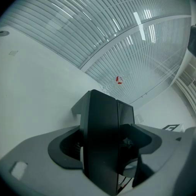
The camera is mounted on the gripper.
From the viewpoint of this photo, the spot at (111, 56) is 31 cm away.
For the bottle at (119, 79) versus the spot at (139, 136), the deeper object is the bottle at (119, 79).
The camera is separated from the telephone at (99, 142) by 8 cm.
